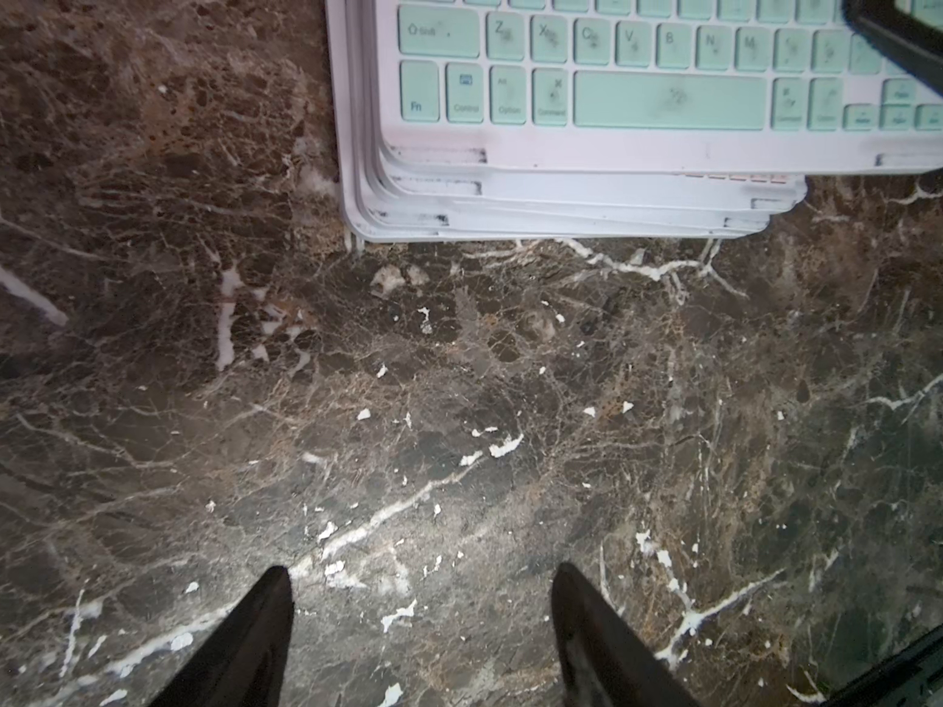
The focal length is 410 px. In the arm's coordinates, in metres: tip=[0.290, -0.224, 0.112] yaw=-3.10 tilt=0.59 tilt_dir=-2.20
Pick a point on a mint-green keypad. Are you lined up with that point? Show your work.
Mint-green keypad: pixel (592, 31)
Spot straight below the gripper: (334, 468)
Offset right in the image ≈ 0.093 m
Offset up in the image ≈ 0.169 m
Image right, in the arm's axes = (cos(yaw), sin(yaw)) = (cos(-3.10), sin(-3.10)) = (-0.999, -0.042)
Image up, in the arm's axes = (-sin(yaw), cos(yaw)) = (0.042, -0.999)
Move = offset right * image right + offset up * image up = 0.093 * (-0.999, -0.042) + 0.169 * (0.042, -0.999) = (-0.086, -0.173) m
Target = tip + move = (0.290, -0.224) + (-0.086, -0.173) = (0.204, -0.397) m
Length of the move = sqrt((-0.086)^2 + (-0.173)^2) = 0.193 m
Lined up (within 0.02 m)? 0.193 >= 0.02, so no
